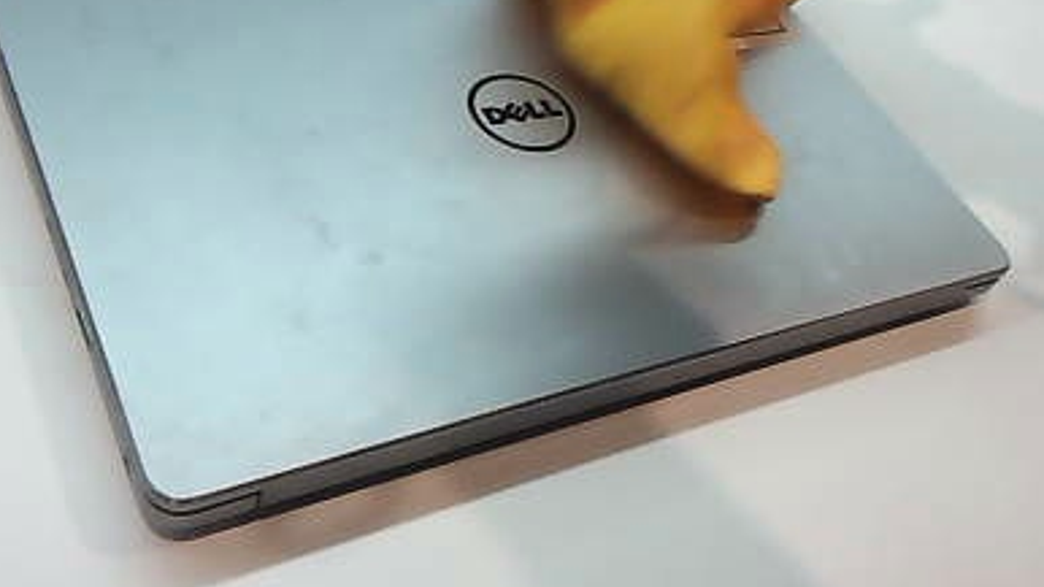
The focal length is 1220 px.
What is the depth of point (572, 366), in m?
0.367
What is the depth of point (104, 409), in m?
0.335
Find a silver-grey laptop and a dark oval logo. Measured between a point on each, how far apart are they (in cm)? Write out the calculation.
Silver-grey laptop: pixel (369, 247), depth ≈ 37.7 cm
Dark oval logo: pixel (520, 112), depth ≈ 44.3 cm
Offset in the image plane ≈ 6.3 cm
Depth offset = 44.3 - 37.7 = 6.6 cm
Straight-line distance = √(offset in the image plane² + depth offset²) = √(6.3² + 6.6²) = 9.1 cm
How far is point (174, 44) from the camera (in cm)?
41.3
